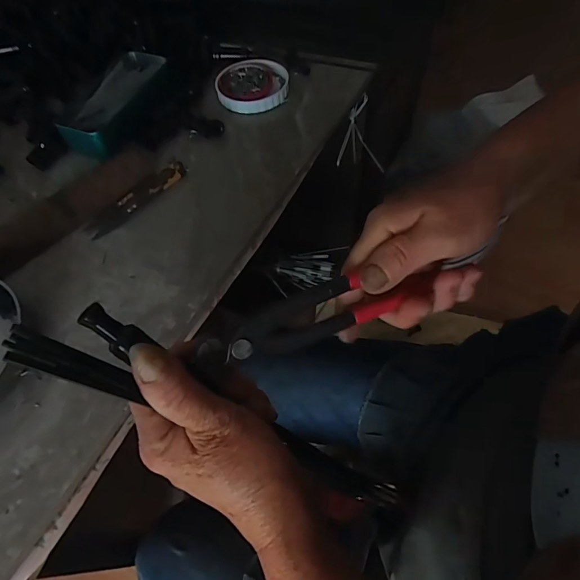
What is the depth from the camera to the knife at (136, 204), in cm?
41.5
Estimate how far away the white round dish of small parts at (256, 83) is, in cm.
49.6
